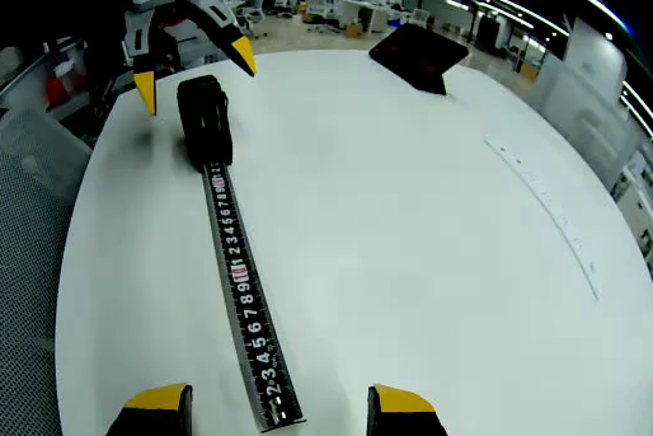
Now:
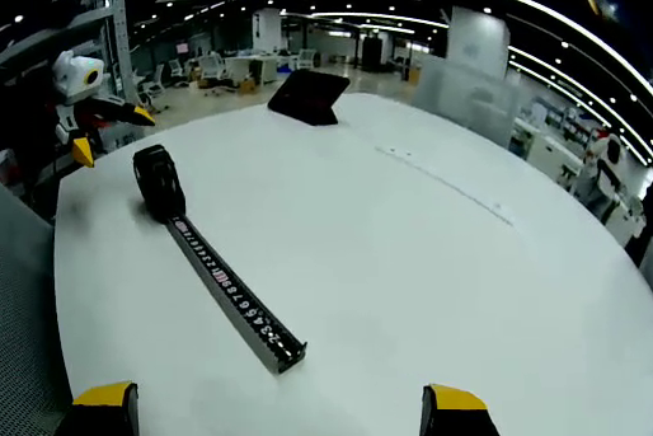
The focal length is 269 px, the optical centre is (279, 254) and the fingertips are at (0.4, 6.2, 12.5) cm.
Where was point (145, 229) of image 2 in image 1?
[179, 173]
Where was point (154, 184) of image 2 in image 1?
[194, 124]
